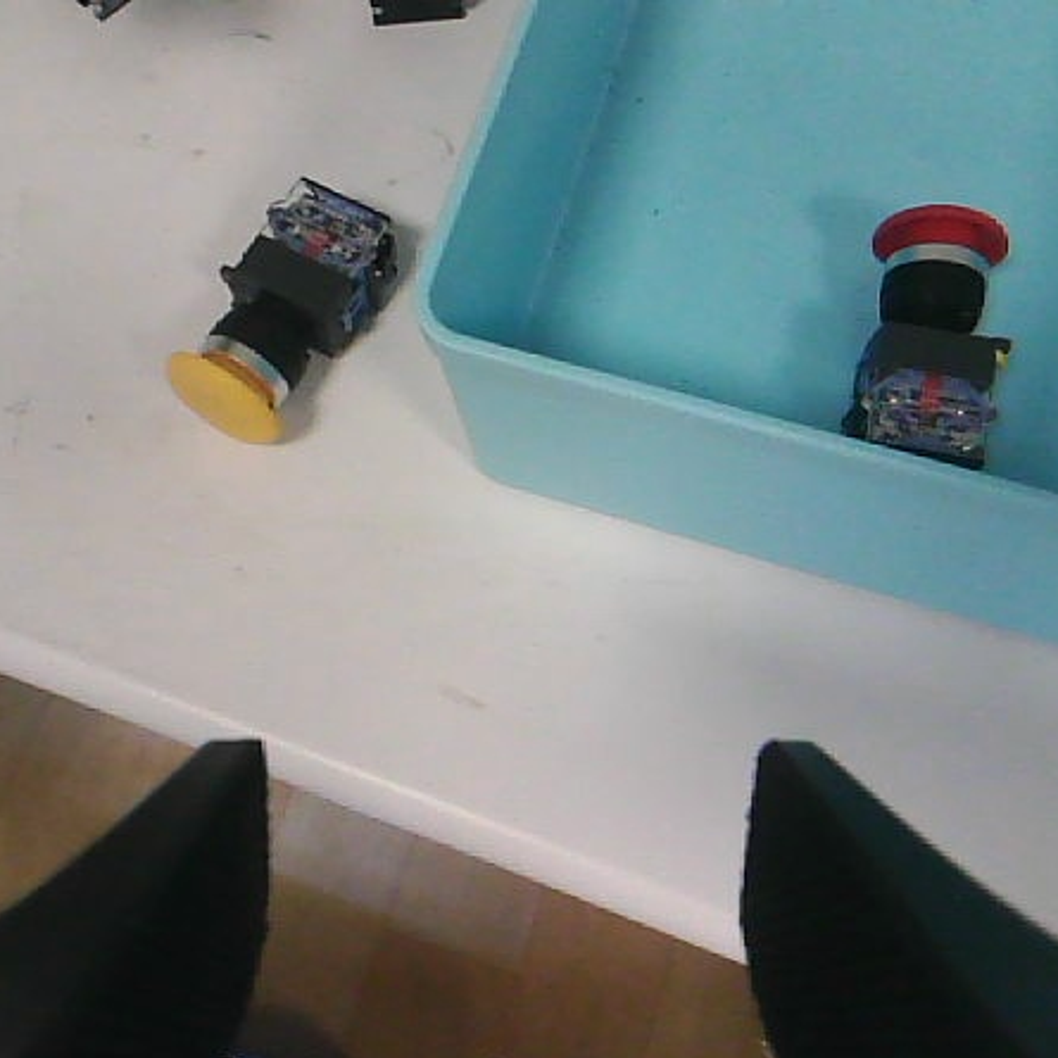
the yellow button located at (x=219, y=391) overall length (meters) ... 0.038
